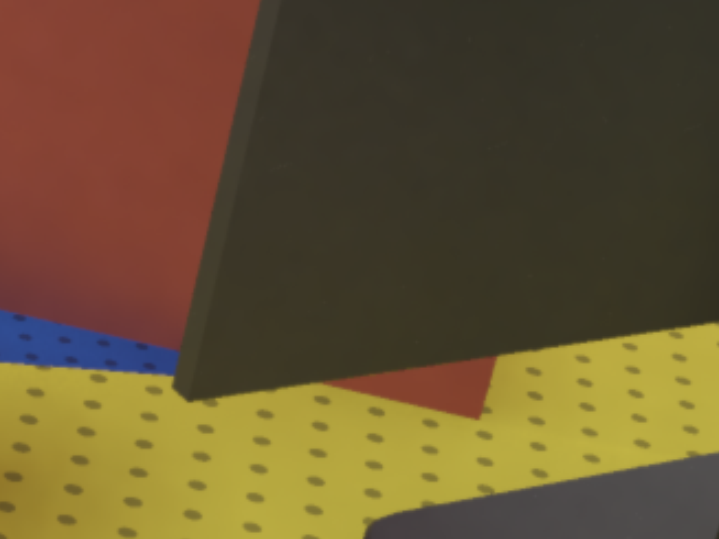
Of the two, the point at (108, 31) and the point at (403, 273), which one is farther back?
The point at (108, 31).
distance from camera to the point at (159, 196), in inches? No need to be exact.
43 inches.
The point at (592, 447) is how far from the camera, in inches? No need to be exact.
45 inches.
the depth at the point at (440, 353), in inches? No need to be exact.
34 inches.
Is the point at (236, 399) or the point at (649, 205) the nearer one?
The point at (649, 205).
